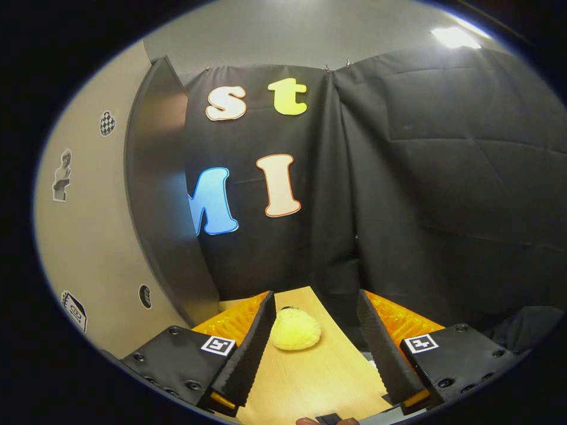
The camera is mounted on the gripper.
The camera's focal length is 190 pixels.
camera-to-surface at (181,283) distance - 36 cm
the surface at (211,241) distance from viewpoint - 78 cm
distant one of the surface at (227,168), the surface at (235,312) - The surface at (227,168)
